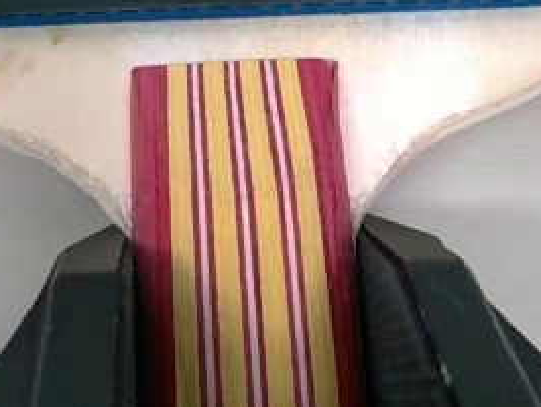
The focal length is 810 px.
I'd like the distance from the camera to the point at <389, 330>. A rough figure will do. Tell me briefly.

About 78 millimetres.

i need the depth for the point at <369, 25>
A rough figure will do. Tell me briefly.

It's roughly 103 millimetres from the lens.

Find the distance between the point at <263, 249> and the point at <389, 330>. A rough figure will do. Tell me briefly.

About 16 millimetres.

depth from camera for the point at <497, 330>
A rough figure will do. Tell me briefly.

71 millimetres.

Compute the depth of the point at <45, 153> in camera coordinates. A rough figure will do. Tell me briefly.

The point at <45, 153> sits about 94 millimetres away.

I'd like the distance from the camera to the point at <100, 112>. A rough figure will do. Tell me briefly.

Roughly 95 millimetres.

